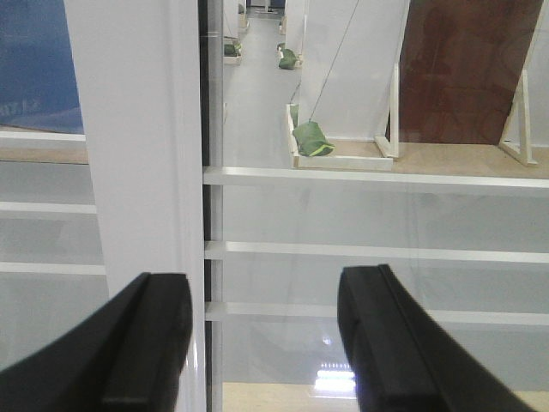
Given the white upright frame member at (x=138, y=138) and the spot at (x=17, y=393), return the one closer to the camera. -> spot at (x=17, y=393)
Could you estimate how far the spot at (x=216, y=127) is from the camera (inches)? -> 12.3
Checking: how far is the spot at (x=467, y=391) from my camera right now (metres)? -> 0.069
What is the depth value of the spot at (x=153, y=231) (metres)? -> 0.329
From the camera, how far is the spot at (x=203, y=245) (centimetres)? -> 33.9
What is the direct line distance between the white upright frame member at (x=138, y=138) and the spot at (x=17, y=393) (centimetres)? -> 24.8
